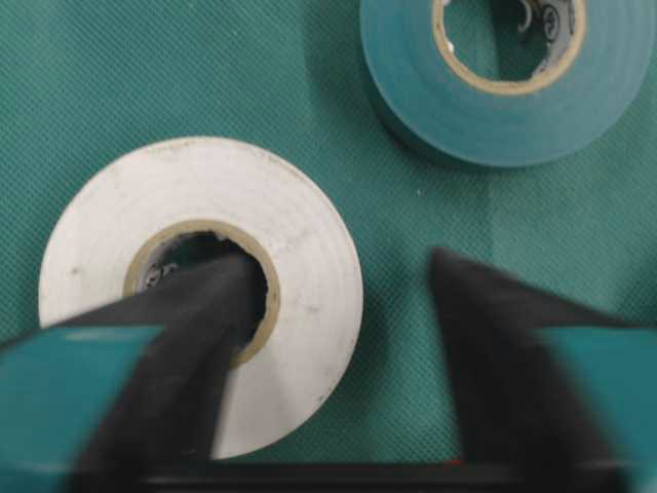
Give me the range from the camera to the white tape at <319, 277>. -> 15.3 centimetres
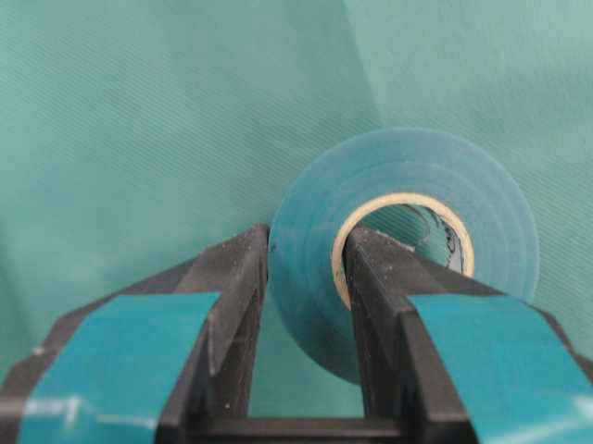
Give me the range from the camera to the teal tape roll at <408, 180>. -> 14.0 centimetres
